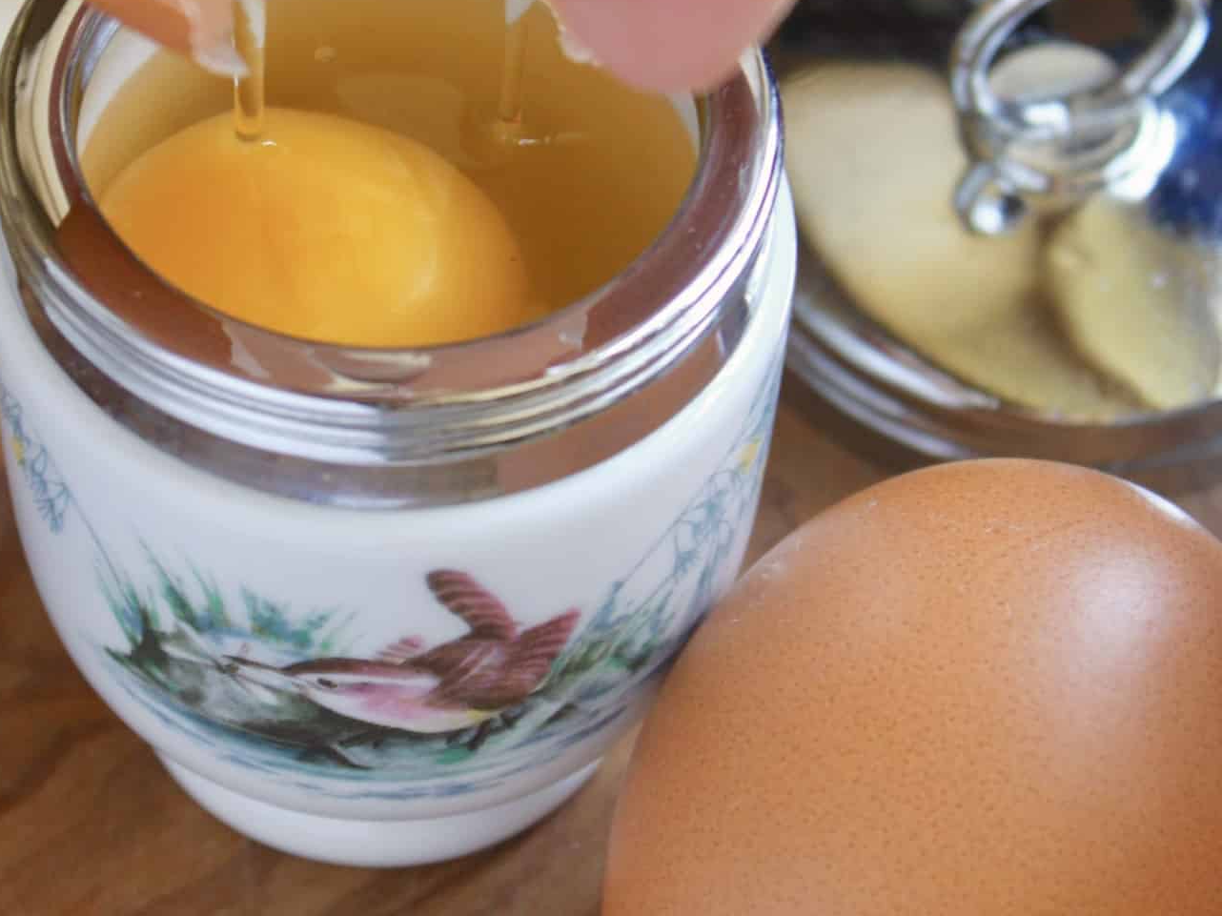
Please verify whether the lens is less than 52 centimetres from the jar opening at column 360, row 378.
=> yes
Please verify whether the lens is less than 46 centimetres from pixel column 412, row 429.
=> yes
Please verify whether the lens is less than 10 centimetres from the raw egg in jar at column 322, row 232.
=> no
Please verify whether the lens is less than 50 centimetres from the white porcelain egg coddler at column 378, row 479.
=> yes
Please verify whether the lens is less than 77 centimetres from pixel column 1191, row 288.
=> yes
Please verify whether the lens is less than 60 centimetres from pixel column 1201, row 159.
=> yes
